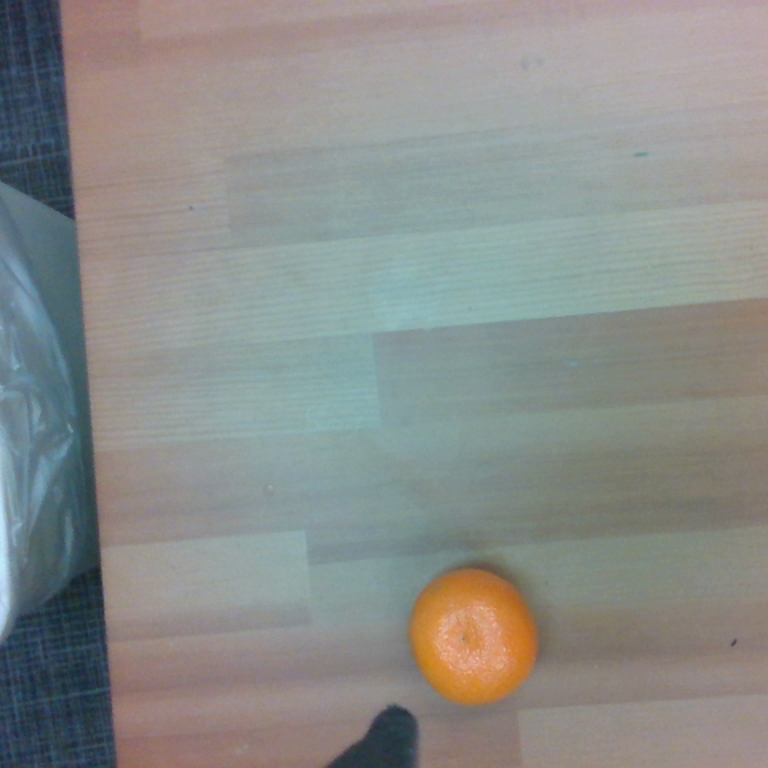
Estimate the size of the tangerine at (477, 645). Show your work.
Actual size: about 5.3 cm
Opposite edges: (442, 575), (503, 696)
Apparent size = sqrt((503 - 442)^2 + (696 - 575)^2) = 136 px
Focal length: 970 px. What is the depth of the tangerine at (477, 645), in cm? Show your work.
Distance from the camera = focal length * actual size / apparent size = 970 * 5.3 / 136 = 37.8 cm
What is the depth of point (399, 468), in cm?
42.0
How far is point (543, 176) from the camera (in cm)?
42.4
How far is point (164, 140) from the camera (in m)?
0.430
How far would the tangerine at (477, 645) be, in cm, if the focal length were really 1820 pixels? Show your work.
Distance from the camera = focal length * actual size / apparent size = 1820 * 5.3 / 136 = 70.9 cm
